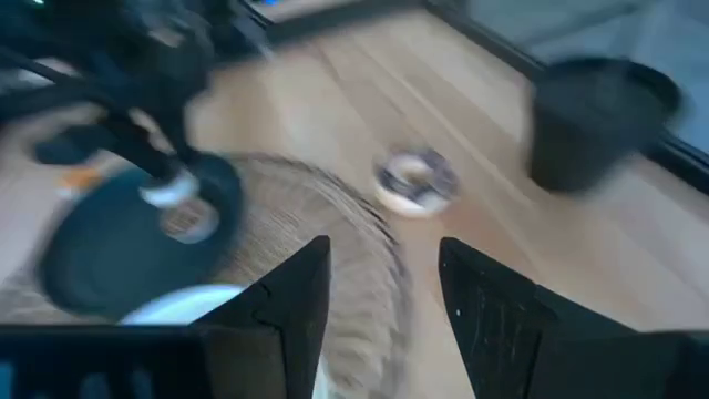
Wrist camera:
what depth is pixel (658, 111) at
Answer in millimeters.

297 millimetres

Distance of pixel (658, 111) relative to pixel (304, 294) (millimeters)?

360 millimetres

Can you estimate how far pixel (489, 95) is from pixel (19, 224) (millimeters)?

584 millimetres

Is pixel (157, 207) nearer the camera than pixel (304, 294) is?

No

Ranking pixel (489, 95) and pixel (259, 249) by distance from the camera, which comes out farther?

Pixel (489, 95)

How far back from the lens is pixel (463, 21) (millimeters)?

592 millimetres

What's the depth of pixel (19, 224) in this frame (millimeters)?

396 millimetres

